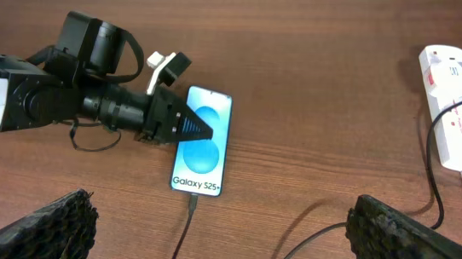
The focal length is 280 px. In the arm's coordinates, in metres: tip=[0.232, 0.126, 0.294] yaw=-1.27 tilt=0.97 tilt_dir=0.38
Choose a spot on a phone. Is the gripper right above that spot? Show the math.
Phone: at (199, 164)
Going straight down, the gripper lands at: (252, 252)
Error right in the image ≈ -0.072 m
Error up in the image ≈ 0.113 m
Image right, in the arm's axes = (cos(yaw), sin(yaw)) = (cos(-1.27), sin(-1.27)) = (0.296, -0.955)
Image up, in the arm's axes = (-sin(yaw), cos(yaw)) = (0.955, 0.296)
Move = error right * image right + error up * image up = -0.072 * (0.296, -0.955) + 0.113 * (0.955, 0.296) = (0.087, 0.102) m
New position = tip + move = (0.232, 0.126) + (0.087, 0.102) = (0.319, 0.228) m
Length of the move = sqrt(0.087^2 + 0.102^2) = 0.134 m
Lined up (within 0.02 m)? 0.134 >= 0.02, so no
